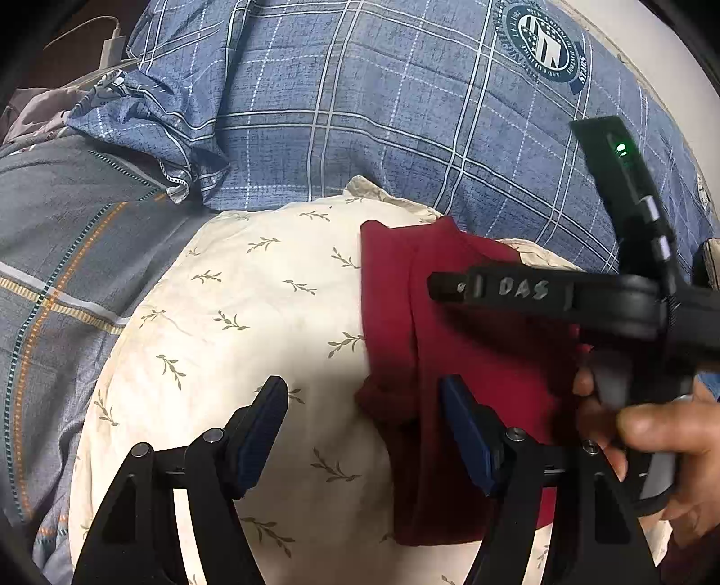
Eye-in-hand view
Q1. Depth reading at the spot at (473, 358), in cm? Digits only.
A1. 15.1

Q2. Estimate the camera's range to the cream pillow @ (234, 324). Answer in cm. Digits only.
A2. 15.2

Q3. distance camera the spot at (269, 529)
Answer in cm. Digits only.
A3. 8.4

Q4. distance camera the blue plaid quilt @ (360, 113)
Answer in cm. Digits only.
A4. 23.9

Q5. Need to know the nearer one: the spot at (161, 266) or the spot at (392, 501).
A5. spot at (392, 501)

